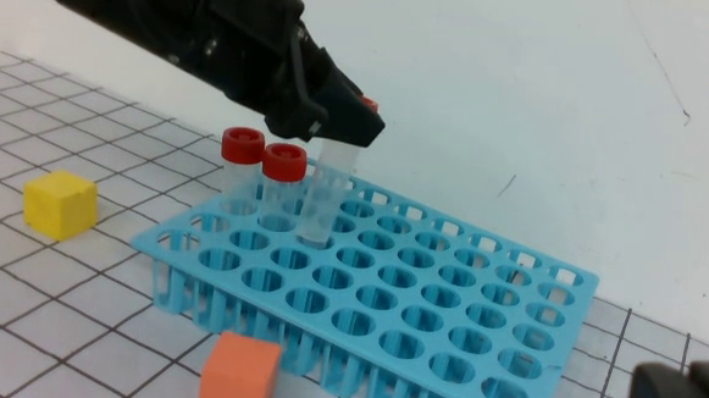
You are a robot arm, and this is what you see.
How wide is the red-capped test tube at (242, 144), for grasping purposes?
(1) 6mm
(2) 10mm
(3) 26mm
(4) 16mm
3
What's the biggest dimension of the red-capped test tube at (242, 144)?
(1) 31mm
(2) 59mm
2
